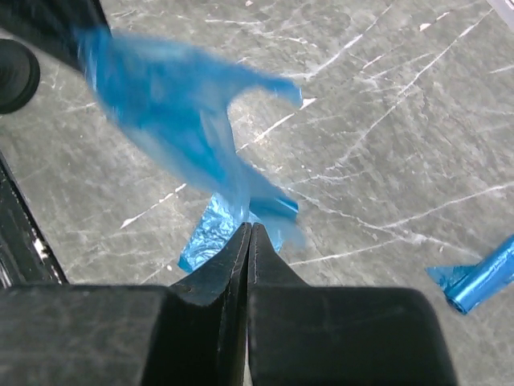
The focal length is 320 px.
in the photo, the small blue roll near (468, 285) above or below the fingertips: Below.
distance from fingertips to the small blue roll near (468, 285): 35.5 cm.
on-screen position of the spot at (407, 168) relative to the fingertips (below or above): Above.
